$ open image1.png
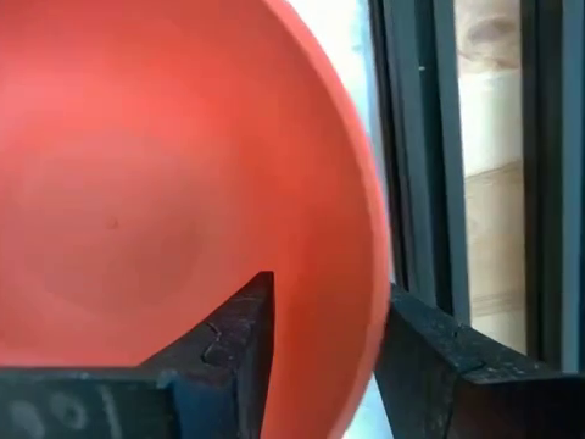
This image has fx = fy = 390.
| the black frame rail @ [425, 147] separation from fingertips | 79 millimeters |
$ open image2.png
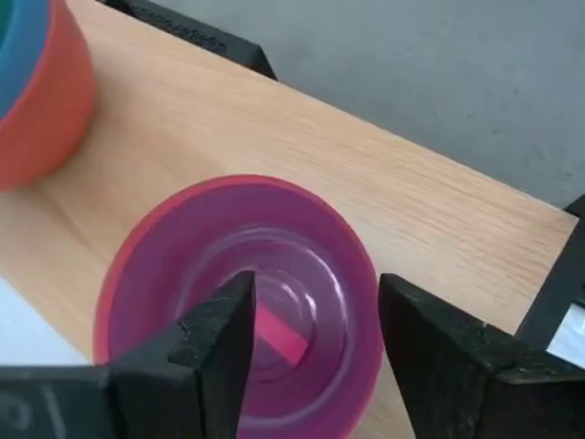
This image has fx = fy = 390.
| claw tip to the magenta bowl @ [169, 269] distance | 100 millimeters |
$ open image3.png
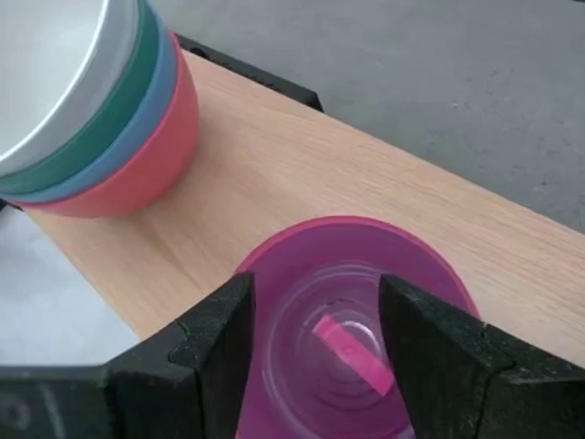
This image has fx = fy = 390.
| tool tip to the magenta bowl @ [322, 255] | 99 millimeters |
